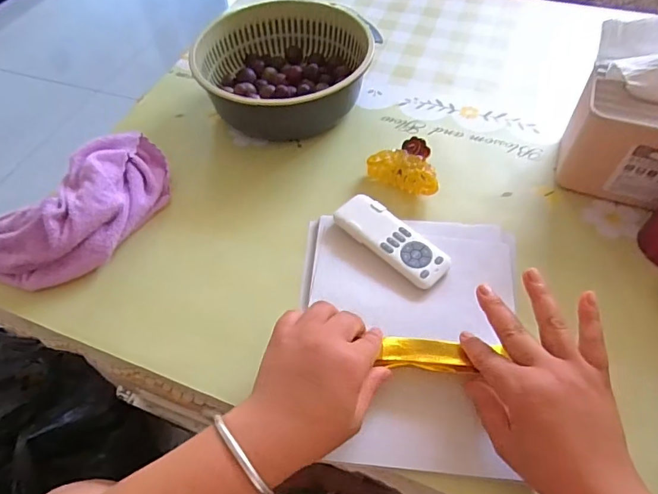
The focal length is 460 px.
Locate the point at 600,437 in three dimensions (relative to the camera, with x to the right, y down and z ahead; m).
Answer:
(0.175, 0.123, 0.302)

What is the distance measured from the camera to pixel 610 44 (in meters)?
0.481

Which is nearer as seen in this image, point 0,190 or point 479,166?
point 479,166

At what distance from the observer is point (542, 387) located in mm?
309

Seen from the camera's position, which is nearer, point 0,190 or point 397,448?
point 397,448

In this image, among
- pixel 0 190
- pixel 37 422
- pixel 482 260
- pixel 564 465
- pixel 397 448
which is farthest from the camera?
pixel 0 190

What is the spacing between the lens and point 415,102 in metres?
0.625

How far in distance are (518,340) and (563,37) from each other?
57.2cm

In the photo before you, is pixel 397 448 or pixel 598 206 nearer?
pixel 397 448

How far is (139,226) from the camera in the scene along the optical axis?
495 millimetres

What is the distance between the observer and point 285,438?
29.9 cm

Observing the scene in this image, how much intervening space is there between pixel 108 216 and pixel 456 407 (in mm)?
378

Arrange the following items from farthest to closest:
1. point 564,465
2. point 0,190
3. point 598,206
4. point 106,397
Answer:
point 0,190 > point 106,397 > point 598,206 > point 564,465

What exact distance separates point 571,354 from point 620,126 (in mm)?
248

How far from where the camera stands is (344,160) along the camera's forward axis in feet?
1.872

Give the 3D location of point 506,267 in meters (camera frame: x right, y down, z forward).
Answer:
(0.172, 0.020, 0.452)

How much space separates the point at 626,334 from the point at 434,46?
19.02 inches

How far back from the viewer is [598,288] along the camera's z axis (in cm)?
44.1

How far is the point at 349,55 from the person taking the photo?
61.3cm

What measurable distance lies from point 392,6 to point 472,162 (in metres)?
0.363

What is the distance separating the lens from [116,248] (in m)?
0.473

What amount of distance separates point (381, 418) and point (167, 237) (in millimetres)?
293

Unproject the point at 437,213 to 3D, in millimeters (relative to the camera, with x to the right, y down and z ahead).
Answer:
(118, -36, 505)
